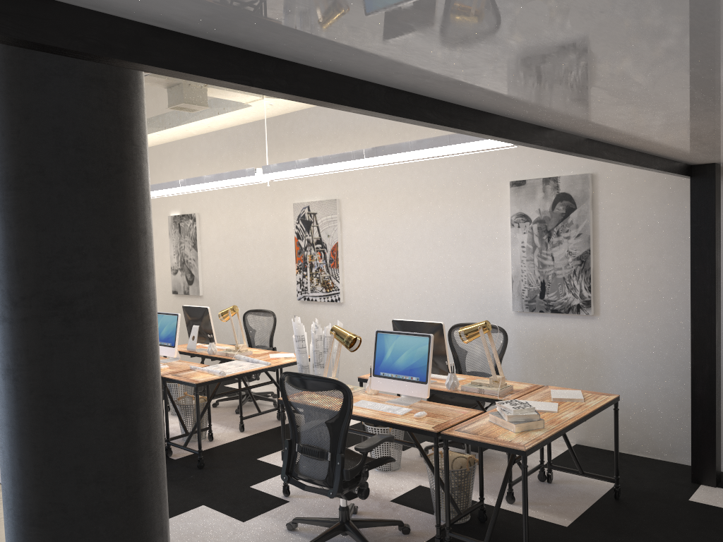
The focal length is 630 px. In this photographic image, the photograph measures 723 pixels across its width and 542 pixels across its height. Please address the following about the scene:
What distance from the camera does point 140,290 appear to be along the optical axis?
6.88 feet

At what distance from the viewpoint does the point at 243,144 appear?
8206mm

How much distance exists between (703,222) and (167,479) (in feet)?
14.5

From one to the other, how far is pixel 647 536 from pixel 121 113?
3.67 metres

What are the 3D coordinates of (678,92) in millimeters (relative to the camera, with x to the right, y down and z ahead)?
(1057, -626, 2085)

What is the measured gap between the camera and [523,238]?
18.4 feet

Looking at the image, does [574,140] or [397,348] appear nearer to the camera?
[574,140]

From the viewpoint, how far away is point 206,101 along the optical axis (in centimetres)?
499

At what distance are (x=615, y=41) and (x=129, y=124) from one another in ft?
4.85

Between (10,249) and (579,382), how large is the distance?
15.4 feet

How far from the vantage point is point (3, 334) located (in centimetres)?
195

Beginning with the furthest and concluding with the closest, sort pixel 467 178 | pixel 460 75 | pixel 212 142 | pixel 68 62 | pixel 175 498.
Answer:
pixel 212 142
pixel 467 178
pixel 175 498
pixel 68 62
pixel 460 75

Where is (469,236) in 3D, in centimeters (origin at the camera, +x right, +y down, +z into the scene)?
(105, -43, 604)

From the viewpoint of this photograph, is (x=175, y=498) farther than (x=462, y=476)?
Yes

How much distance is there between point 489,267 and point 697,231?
1.92 meters

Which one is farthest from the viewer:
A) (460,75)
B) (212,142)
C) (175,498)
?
(212,142)

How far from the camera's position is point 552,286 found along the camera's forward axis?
5.47m

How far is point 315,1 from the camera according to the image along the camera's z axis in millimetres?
1189

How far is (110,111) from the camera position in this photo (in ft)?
6.52

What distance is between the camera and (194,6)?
1195 mm

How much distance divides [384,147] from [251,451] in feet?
9.60

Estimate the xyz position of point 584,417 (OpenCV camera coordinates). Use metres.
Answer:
(1.36, 0.83, 3.81)

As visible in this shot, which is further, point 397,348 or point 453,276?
point 453,276
